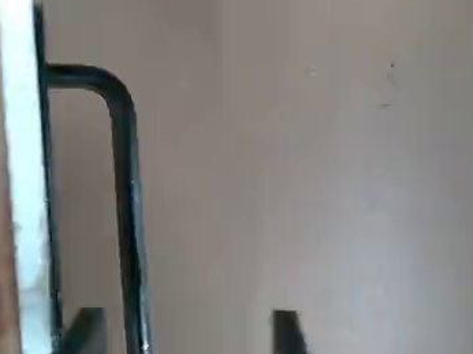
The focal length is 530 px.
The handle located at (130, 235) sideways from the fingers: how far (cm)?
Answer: 2.6 cm to the left
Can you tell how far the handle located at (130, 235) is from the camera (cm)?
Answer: Approximately 20.3 cm
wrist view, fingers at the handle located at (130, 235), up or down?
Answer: Up
